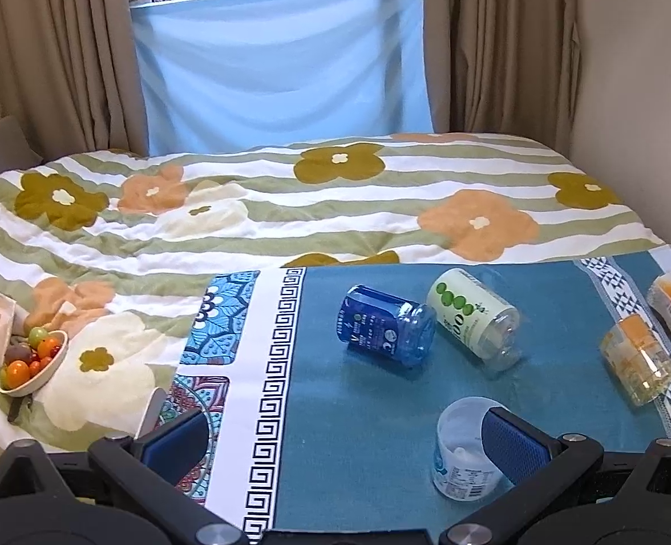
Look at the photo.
1. Estimate how far from the lens the flowered quilt at pixel <268, 217> is. Answer in mm.
Around 1063 millimeters.
2. Estimate how far from the lens the blue cup at pixel <388, 325> is. Answer in mm.
Around 404 millimeters.
3. Estimate how far from the lens the teal cloth at pixel <354, 422> is. Answer in mm.
Around 383 millimeters.
4. Estimate how far from the lens the white-and-blue cup at pixel <462, 451> is. Answer in mm.
Around 279 millimeters.
5. Estimate how far from the lens the spot at pixel <270, 246> is. Answer in mm.
Around 969 millimeters.
6. Estimate how far from the lens the spot at pixel <225, 339> is. Answer in mm.
Around 484 millimeters.
7. Say the depth of the spot at pixel <31, 107>. Answer in mm.
Around 1284 millimeters.
